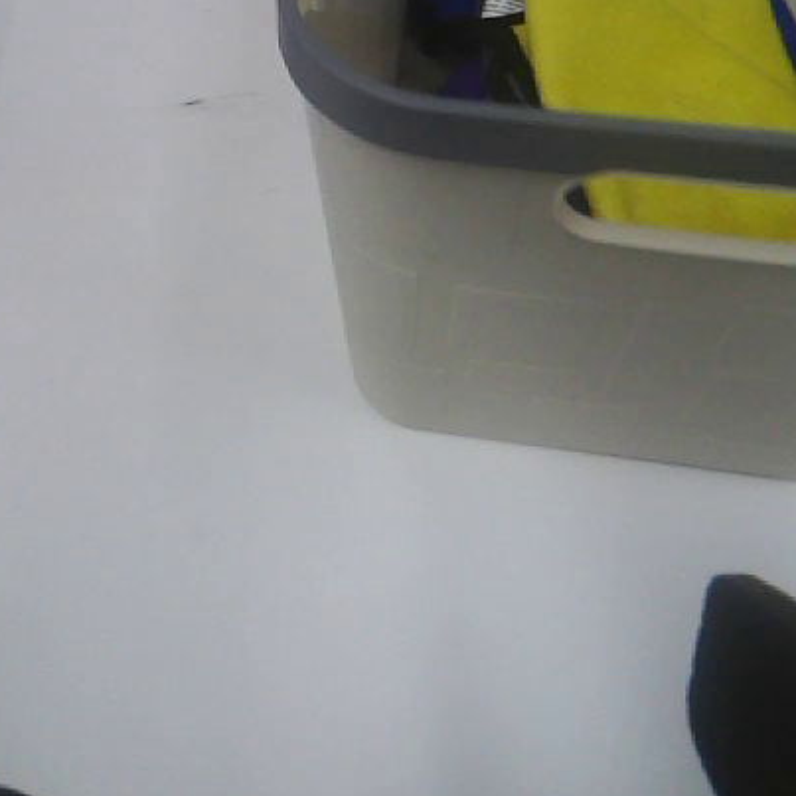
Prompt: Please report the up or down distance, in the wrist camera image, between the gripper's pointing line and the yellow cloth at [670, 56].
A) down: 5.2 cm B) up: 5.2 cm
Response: B) up: 5.2 cm

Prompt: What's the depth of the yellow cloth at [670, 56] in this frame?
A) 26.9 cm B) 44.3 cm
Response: B) 44.3 cm

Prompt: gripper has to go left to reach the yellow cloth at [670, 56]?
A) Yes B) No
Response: B) No

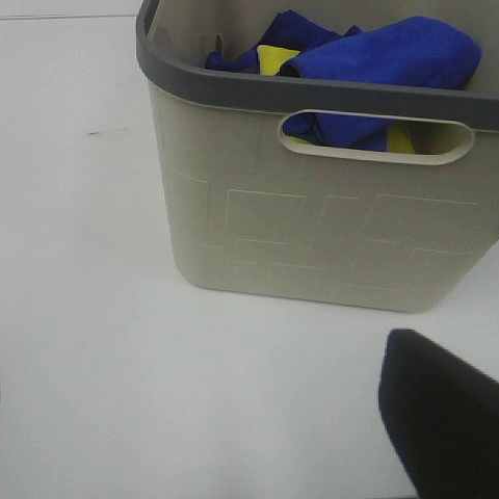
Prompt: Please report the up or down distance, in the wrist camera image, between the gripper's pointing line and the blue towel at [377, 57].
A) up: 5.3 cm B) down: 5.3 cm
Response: A) up: 5.3 cm

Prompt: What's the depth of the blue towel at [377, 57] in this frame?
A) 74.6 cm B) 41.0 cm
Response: B) 41.0 cm

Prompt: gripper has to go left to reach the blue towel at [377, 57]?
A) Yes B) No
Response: B) No

